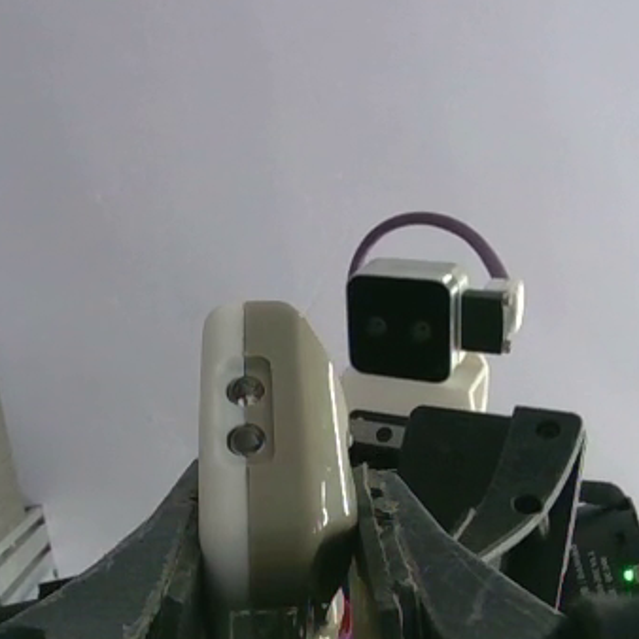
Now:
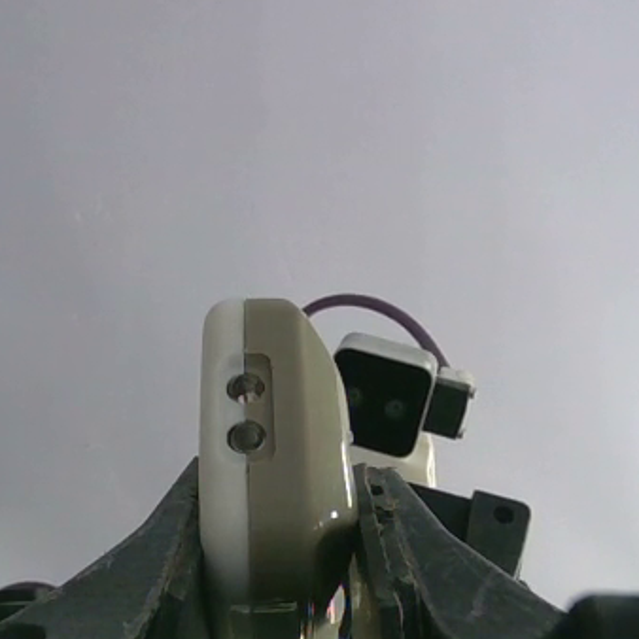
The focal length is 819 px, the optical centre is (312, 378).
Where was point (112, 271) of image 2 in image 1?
[141, 245]
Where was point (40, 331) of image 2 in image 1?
[83, 317]
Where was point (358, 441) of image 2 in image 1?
[370, 375]
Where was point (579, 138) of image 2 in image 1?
[597, 13]
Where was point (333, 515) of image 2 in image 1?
moved
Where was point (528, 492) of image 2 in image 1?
[600, 393]
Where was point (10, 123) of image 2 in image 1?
[14, 118]
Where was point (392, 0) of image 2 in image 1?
out of view
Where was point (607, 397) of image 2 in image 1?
out of view
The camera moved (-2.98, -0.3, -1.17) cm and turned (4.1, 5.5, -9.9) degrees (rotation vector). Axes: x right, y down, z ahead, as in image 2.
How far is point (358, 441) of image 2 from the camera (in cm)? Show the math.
Match in image 1: (370, 375)
Lens distortion: small
Without the rotation = (370, 375) rotated by (-4.1, -5.5, 9.9) degrees = (286, 437)
Shift in x = 286 - 358 = -72 px
Pixels from centre = 286 - 312 = -26 px
Depth = (focal length * move right - pixels from centre * move ahead) / shift = (819 * (-2.98) - (-26) * (-1.17)) / (-72) = (-2440.62 - 30.42) / (-72) = -2471.04 / (-72) = 34.3 cm
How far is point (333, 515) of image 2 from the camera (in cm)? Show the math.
Match in image 1: it moved, so can't triangulate
Depth ≈ 10.8 cm
